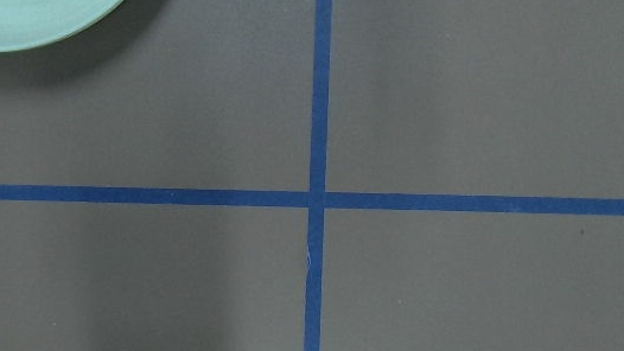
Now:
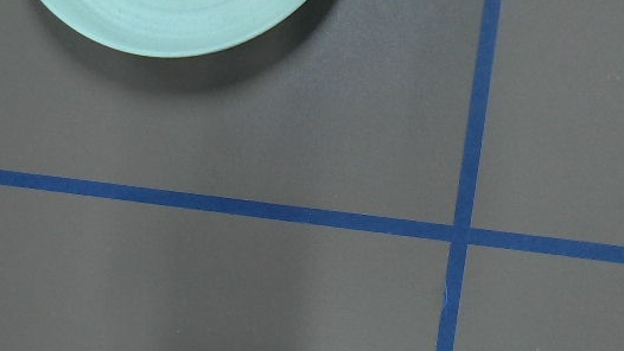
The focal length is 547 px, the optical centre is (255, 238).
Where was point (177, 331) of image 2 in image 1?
[55, 323]
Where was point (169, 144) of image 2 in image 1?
[27, 138]
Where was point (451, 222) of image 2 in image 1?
[307, 188]
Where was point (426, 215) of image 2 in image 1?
[283, 184]
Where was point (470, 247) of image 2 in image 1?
[327, 210]
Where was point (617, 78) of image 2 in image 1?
[446, 38]
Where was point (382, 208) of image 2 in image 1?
[241, 182]
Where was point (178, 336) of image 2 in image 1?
[57, 328]
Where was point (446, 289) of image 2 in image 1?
[309, 254]
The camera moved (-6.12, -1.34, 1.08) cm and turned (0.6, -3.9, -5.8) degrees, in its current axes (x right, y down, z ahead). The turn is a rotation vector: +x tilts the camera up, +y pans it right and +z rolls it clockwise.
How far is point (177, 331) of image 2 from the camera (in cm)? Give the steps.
In image 1: (55, 323)
Lens distortion: small
Without the rotation = (55, 323) rotated by (-0.6, 3.9, 5.8) degrees = (88, 309)
Disparity in x = 88 − 177 = -89 px
Pixels from centre = 88 − 255 = -167 px
Depth = (focal length × move right − pixels from centre × move ahead) ÷ disparity = (547 × (-6.12) − (-167) × 1.08) ÷ (-89) = (-3347.64 − (-180.36)) ÷ (-89) = -3167.28 ÷ (-89) = 35.6 cm
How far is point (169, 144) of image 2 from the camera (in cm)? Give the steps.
In image 1: (27, 138)
Lens distortion: small
Without the rotation = (27, 138) rotated by (-0.6, 3.9, 5.8) degrees = (80, 126)
Disparity in x = 80 − 169 = -89 px
Pixels from centre = 80 − 255 = -175 px
Depth = (focal length × move right − pixels from centre × move ahead) ÷ disparity = (547 × (-6.12) − (-175) × 1.08) ÷ (-89) = (-3347.64 − (-189)) ÷ (-89) = -3158.64 ÷ (-89) = 35.5 cm
